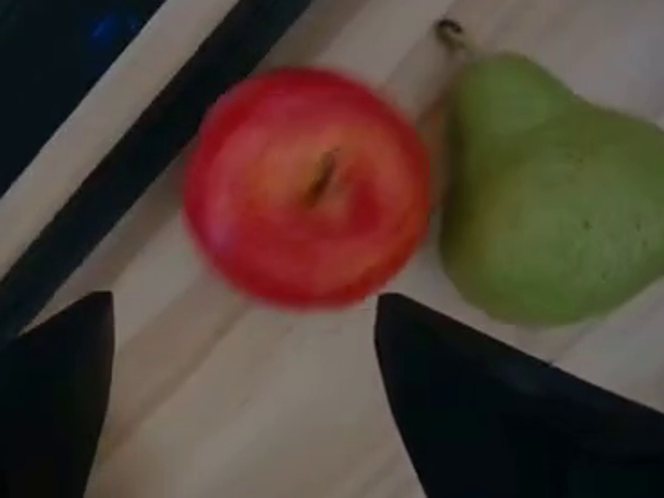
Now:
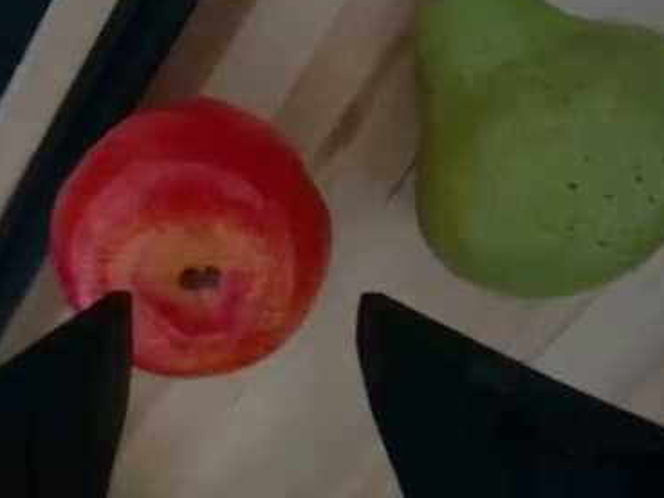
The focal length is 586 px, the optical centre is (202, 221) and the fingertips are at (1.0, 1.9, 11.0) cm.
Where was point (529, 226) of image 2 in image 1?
[544, 253]
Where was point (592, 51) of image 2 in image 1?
[605, 125]
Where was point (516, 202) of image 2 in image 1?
[535, 232]
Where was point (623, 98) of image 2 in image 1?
[626, 163]
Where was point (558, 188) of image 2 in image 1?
[572, 223]
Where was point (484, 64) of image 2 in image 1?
[516, 126]
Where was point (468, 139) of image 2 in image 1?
[498, 182]
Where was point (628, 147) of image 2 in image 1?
[631, 199]
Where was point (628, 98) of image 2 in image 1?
[631, 164]
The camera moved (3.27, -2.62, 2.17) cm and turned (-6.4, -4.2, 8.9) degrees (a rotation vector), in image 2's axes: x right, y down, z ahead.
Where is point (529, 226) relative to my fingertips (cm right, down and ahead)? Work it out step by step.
Match in image 1: (544, 253)
Lens distortion: small
Corrected for the turn = (544, 253) rotated by (6.4, 4.2, -8.9) degrees = (602, 128)
Shift in y = 128 - 226 = -98 px
Pixels from centre = 128 - 221 = -93 px
Depth = (focal length * move down - pixels from centre * move ahead) / shift = (586 * (-2.62) - (-93) * 2.17) / (-98) = (-1535.32 - (-201.81)) / (-98) = -1333.51 / (-98) = 13.6 cm
Right of the camera = (x - centre x) * depth / focal length = (529 - 202) * 13.6 / 586 = 7.6 cm
Down from the camera = (y - centre y) * depth / focal length = (226 - 221) * 13.6 / 586 = 0.1 cm
Offset = (right, down, depth) - fingertips = (7.6, 0.1, 13.6) - (1.0, 1.9, 11.0) = (6.6, -1.8, 2.6) cm
Between the fingers? no
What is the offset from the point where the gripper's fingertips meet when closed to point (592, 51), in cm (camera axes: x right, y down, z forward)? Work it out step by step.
Match in image 1: (605, 125)
Lens distortion: small
Corrected for the turn = (605, 125) rotated by (6.4, 4.2, -8.9) degrees = (659, -22)
Shift in y = -22 - 51 = -73 px
Pixels from centre = -22 - 221 = -243 px
Depth = (focal length * move down - pixels from centre * move ahead) / shift = (586 * (-2.62) - (-243) * 2.17) / (-73) = (-1535.32 - (-527.31)) / (-73) = -1008.01 / (-73) = 13.8 cm
Right of the camera: about 9.3 cm
Down from the camera: about -4.1 cm
Offset = (right, down, depth) - fingertips = (9.3, -4.1, 13.8) - (1.0, 1.9, 11.0) = (8.3, -6.0, 2.8) cm
Between the fingers? no
